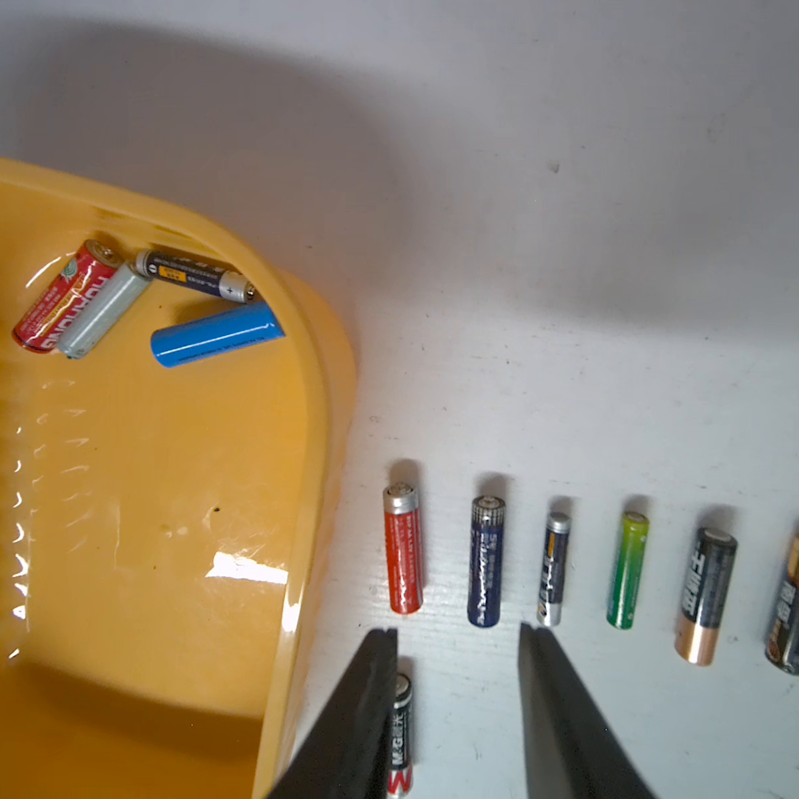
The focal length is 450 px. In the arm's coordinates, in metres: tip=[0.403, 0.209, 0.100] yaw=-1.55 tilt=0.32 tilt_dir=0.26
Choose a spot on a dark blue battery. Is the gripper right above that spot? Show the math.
Dark blue battery: at (489, 509)
Spot straight below the gripper: (469, 504)
Gap right in the image ≈ 0.008 m
Gap up in the image ≈ 0.000 m
Image right, in the arm's axes = (cos(yaw), sin(yaw)) = (cos(-1.55), sin(-1.55)) = (0.021, -1.000)
Image up, in the arm's axes = (-sin(yaw), cos(yaw)) = (1.000, 0.021)
Move = gap right * image right + gap up * image up = 0.008 * (0.021, -1.000) + 0.000 * (1.000, 0.021) = (0.000, -0.008) m
Goal = tip + move = (0.403, 0.209) + (0.000, -0.008) = (0.403, 0.201) m
Distance to move = sqrt(0.000^2 + (-0.008)^2) = 0.008 m
Lined up (within 0.02 m)? 0.008 < 0.02, so yes
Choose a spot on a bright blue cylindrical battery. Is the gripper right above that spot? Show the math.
Bright blue cylindrical battery: at (219, 334)
Spot straight below the gripper: (469, 504)
Gap right in the image ≈ -0.092 m
Gap up in the image ≈ 0.061 m
Image right, in the arm's axes = (cos(yaw), sin(yaw)) = (cos(-1.55), sin(-1.55)) = (0.021, -1.000)
Image up, in the arm's axes = (-sin(yaw), cos(yaw)) = (1.000, 0.021)
Move = gap right * image right + gap up * image up = -0.092 * (0.021, -1.000) + 0.061 * (1.000, 0.021) = (0.059, 0.093) m
Goal = tip + move = (0.403, 0.209) + (0.059, 0.093) = (0.462, 0.302) m
Distance to move = sqrt(0.059^2 + 0.093^2) = 0.110 m
Lined up (within 0.02 m)? 0.110 >= 0.02, so no
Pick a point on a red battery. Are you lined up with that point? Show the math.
Red battery: at (94, 262)
Spot straight below the gripper: (469, 504)
Gap right in the image ≈ -0.137 m
Gap up in the image ≈ 0.085 m
Image right, in the arm's axes = (cos(yaw), sin(yaw)) = (cos(-1.55), sin(-1.55)) = (0.021, -1.000)
Image up, in the arm's axes = (-sin(yaw), cos(yaw)) = (1.000, 0.021)
Move = gap right * image right + gap up * image up = -0.137 * (0.021, -1.000) + 0.085 * (1.000, 0.021) = (0.082, 0.139) m
Goal = tip + move = (0.403, 0.209) + (0.082, 0.139) = (0.485, 0.348) m
Distance to move = sqrt(0.082^2 + 0.139^2) = 0.161 m
Lined up (within 0.02 m)? 0.161 >= 0.02, so no
